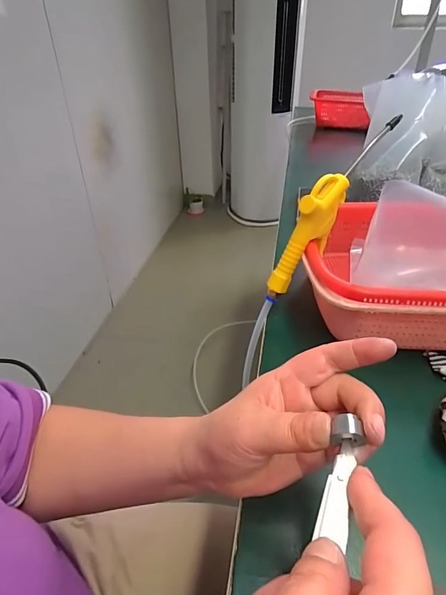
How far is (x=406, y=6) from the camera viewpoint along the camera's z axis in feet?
5.830

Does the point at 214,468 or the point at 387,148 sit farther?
the point at 387,148

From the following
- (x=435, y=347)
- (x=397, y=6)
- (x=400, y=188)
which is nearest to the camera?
(x=400, y=188)

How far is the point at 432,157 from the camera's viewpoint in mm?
615

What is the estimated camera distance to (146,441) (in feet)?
0.922

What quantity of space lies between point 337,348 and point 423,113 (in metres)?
0.511

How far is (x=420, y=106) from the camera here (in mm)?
545

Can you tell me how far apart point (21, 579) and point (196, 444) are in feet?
0.376

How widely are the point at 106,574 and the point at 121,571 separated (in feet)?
0.071

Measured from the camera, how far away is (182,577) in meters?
0.427

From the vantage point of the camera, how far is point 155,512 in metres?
0.488

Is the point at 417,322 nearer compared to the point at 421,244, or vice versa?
the point at 417,322

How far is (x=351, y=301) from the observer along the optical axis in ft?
1.077

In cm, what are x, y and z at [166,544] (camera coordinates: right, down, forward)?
(-6.3, 28.1, 44.8)

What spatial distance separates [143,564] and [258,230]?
79.39 inches

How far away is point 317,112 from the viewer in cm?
117.2

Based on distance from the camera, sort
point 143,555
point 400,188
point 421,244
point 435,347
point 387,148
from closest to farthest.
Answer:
point 400,188
point 435,347
point 143,555
point 421,244
point 387,148

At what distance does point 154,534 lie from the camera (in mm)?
454

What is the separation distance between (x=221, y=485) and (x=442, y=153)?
63.3cm

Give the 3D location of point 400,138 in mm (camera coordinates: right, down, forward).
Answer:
(280, -251, 560)

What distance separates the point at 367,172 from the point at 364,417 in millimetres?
516

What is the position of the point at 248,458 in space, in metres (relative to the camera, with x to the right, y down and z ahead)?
(0.016, 0.093, 0.222)

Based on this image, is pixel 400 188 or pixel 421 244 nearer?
pixel 400 188
